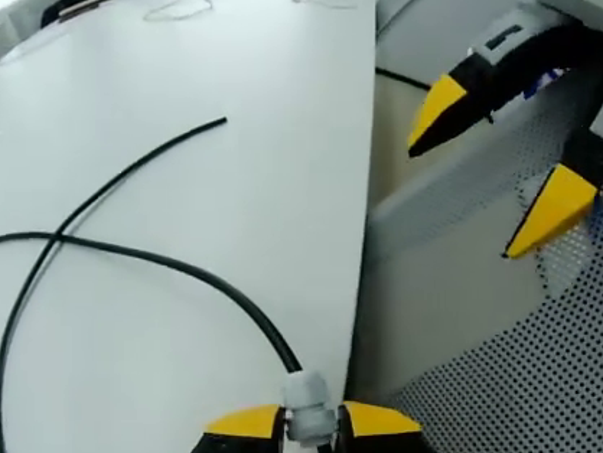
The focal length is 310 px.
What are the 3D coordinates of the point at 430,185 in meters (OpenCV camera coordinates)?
(0.096, -0.033, 0.213)

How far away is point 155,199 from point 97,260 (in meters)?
0.073

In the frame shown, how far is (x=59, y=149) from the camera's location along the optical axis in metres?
0.270

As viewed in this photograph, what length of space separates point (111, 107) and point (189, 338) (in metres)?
0.318

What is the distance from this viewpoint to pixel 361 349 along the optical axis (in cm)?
21.0

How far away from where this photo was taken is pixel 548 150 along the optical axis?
0.128 metres

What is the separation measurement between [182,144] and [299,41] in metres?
0.342

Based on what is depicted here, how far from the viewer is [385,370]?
19.0 cm

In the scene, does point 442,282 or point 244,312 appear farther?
point 244,312

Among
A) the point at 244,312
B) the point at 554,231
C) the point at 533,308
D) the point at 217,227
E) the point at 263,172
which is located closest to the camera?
the point at 554,231

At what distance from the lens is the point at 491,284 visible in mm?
145

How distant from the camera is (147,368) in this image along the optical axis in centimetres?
16.8

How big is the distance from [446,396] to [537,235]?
0.347 ft

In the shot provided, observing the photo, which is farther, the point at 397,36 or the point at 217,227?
the point at 397,36

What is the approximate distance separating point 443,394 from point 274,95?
355 mm

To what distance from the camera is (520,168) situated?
0.476ft

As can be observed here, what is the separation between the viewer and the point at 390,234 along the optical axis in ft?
0.780

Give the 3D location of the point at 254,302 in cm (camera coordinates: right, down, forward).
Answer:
(-3.3, 5.2, 20.6)

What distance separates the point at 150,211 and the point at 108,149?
114 millimetres

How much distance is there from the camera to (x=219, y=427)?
77 mm

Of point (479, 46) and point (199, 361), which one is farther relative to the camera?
point (199, 361)

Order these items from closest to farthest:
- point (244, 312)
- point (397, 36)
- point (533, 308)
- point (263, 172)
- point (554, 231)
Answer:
1. point (554, 231)
2. point (533, 308)
3. point (244, 312)
4. point (263, 172)
5. point (397, 36)

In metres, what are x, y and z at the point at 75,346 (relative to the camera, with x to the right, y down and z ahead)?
(-0.167, 0.080, 0.165)
